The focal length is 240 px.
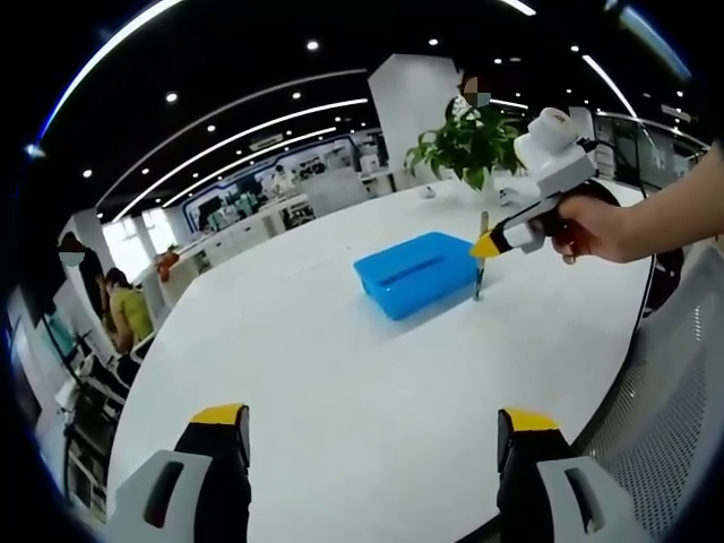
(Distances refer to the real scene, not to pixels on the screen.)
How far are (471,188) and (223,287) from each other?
848 mm

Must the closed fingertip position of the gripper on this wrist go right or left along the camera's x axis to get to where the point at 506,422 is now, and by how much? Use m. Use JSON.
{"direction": "right", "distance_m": 0.053}

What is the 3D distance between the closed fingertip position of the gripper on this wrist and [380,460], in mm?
98

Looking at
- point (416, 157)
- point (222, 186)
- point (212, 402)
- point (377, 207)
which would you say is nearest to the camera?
point (212, 402)

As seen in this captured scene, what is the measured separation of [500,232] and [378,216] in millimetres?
634

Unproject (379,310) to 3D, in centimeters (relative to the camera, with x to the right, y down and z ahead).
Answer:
(0.6, 2.6, 34.9)

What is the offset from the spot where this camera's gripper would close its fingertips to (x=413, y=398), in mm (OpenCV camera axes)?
(34, 44, 98)

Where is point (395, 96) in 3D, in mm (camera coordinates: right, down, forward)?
(273, -2679, 2423)

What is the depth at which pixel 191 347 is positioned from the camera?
396 millimetres

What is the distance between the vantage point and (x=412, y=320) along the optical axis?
312 millimetres

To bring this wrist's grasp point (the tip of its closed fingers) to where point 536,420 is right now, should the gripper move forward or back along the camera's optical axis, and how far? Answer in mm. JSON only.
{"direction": "back", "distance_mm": 40}

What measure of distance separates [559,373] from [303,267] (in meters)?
0.564

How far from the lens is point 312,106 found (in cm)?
337.0

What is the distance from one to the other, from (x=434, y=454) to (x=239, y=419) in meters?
0.156

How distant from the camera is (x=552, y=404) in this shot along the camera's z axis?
0.510ft

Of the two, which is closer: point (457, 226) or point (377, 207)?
point (457, 226)

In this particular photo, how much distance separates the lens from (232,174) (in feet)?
13.122

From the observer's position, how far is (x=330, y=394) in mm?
242

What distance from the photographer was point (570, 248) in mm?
182

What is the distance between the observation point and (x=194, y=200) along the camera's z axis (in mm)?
3839

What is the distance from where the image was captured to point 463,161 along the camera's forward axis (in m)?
0.591

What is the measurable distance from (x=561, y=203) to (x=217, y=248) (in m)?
2.837

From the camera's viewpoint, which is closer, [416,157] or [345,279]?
[345,279]

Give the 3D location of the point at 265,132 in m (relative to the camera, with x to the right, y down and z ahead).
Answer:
(-2.334, -3.400, 3.811)

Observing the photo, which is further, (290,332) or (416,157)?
(416,157)

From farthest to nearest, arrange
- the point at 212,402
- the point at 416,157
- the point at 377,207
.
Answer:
the point at 377,207
the point at 416,157
the point at 212,402

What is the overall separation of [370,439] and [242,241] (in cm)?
265.9
